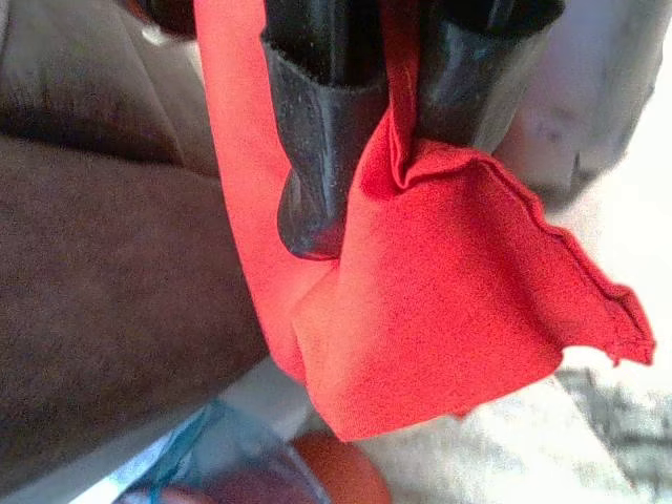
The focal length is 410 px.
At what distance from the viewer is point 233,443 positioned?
0.424 meters

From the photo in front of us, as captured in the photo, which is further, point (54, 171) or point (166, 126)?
point (166, 126)

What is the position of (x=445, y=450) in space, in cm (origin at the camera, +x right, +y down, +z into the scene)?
(13.8, 25.2, 52.8)

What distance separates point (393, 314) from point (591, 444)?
524 millimetres

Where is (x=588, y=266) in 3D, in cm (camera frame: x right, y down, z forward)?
(3.5, 0.2, 5.7)

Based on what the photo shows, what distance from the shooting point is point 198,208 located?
402 millimetres

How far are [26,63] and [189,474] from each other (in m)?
0.375

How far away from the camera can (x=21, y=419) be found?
201 mm

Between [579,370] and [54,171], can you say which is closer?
[54,171]

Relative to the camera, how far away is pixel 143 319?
0.281 meters

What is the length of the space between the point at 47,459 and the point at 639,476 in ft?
1.770

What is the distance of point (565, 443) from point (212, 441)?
0.393 metres

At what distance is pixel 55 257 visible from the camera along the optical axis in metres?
0.259

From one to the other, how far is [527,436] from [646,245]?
0.253m

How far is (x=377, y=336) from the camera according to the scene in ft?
0.207

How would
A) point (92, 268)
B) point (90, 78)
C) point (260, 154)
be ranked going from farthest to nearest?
point (90, 78), point (92, 268), point (260, 154)

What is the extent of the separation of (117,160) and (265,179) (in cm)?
31.2

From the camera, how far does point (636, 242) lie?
43.7cm

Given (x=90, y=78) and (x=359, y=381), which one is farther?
(x=90, y=78)

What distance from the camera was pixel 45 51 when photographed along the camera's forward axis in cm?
33.5

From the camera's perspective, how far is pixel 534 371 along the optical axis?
6.5cm

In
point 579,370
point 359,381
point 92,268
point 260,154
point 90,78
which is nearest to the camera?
point 359,381

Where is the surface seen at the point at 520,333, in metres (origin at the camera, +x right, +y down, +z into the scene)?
(0.028, 0.012, 0.062)
